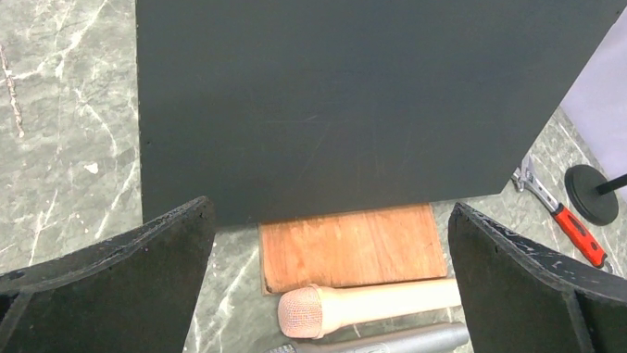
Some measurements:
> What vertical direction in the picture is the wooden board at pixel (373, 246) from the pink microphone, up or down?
Up.
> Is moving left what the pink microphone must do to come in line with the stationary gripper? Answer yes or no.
No.
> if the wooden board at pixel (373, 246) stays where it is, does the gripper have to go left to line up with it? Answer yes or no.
No.
